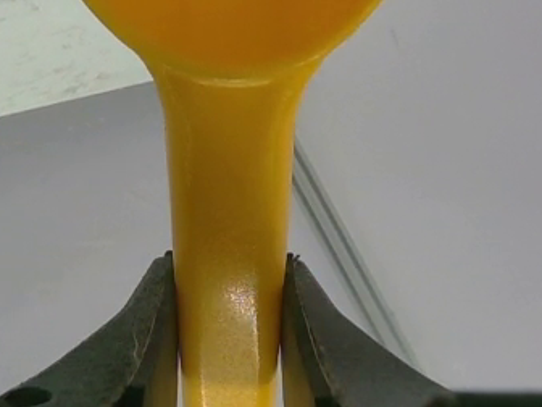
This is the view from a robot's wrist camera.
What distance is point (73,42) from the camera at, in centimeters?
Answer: 51.0
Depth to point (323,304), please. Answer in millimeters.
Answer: 108
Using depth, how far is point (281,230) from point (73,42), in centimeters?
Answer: 44.9
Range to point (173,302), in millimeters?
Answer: 116
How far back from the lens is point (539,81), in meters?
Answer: 0.609
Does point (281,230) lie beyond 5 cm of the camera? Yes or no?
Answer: Yes
